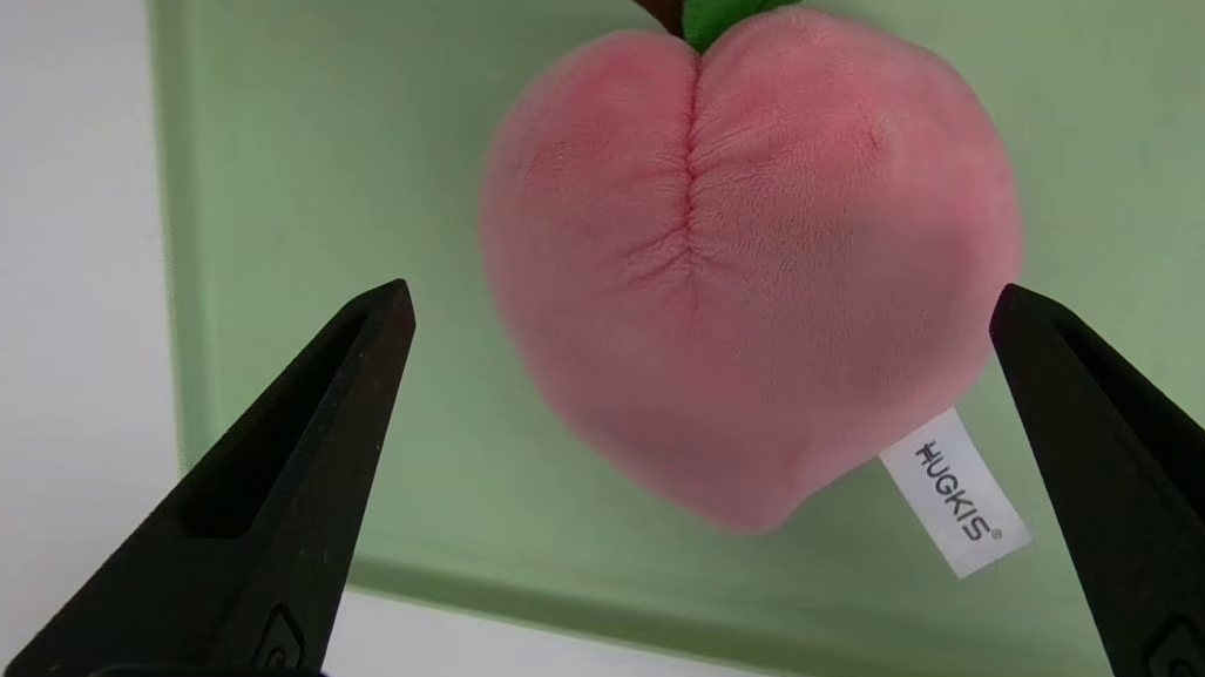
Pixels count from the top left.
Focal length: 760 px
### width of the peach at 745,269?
112 mm

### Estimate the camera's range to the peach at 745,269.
149 mm

